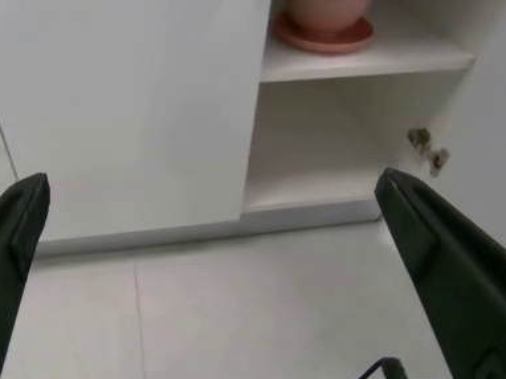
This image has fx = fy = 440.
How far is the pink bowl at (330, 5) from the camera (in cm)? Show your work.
Real size ≈ 13.2 cm
Endpoints: (286, 5), (368, 5)
Apparent size = 368 - 286 = 82 px
Distance = focal length · real size / apparent size = 440 · 13.2 / 82 = 70.8 cm
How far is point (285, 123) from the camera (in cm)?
104.5
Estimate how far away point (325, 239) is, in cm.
97.3
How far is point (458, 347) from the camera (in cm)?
9.7
